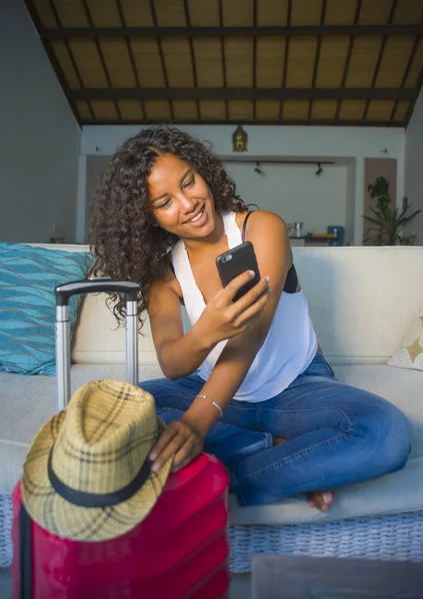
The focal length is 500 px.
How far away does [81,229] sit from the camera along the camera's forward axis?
6984 mm

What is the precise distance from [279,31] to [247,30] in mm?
341

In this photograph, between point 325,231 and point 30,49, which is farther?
point 325,231

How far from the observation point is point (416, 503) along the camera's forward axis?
1.04 metres

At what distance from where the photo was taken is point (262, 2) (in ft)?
16.9

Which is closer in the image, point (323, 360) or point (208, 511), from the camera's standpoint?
point (208, 511)

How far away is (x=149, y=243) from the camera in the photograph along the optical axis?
1.24 meters

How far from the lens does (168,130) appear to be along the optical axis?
3.90 ft

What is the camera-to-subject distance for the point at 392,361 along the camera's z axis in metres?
1.68

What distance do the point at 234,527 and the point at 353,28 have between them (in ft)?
18.3

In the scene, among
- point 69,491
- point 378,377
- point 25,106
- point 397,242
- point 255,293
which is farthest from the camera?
point 397,242

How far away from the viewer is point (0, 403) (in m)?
1.26

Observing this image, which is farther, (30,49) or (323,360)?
(30,49)

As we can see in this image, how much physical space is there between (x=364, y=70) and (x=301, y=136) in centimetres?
122

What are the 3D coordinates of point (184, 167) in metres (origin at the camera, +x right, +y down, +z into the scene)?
(-0.06, -0.30, 1.12)

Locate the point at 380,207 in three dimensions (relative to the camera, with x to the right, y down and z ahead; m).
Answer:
(2.26, -1.24, 6.71)

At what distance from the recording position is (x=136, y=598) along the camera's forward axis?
2.01 feet

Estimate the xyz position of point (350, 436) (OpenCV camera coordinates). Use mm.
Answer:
(256, 253, 922)

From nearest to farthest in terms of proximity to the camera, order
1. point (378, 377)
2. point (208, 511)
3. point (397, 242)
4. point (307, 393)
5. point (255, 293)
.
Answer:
1. point (208, 511)
2. point (255, 293)
3. point (307, 393)
4. point (378, 377)
5. point (397, 242)

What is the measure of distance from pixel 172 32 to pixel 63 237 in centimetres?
272

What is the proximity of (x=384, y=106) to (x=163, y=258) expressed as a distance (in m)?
6.14

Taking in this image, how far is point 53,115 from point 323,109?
3.38 m

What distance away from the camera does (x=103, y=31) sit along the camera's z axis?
210 inches
